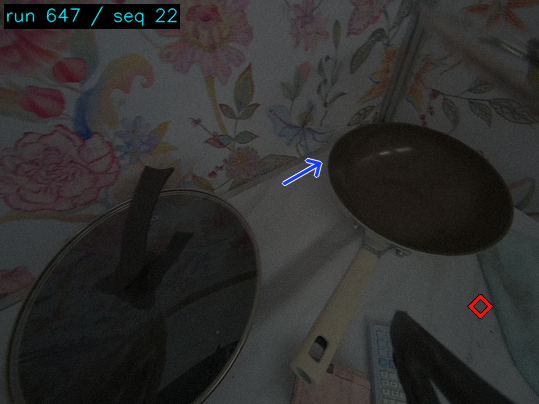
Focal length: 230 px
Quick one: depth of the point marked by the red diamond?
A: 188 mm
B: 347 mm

B

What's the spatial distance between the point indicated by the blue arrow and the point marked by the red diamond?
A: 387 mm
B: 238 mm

A

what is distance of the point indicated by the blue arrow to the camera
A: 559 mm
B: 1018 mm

A

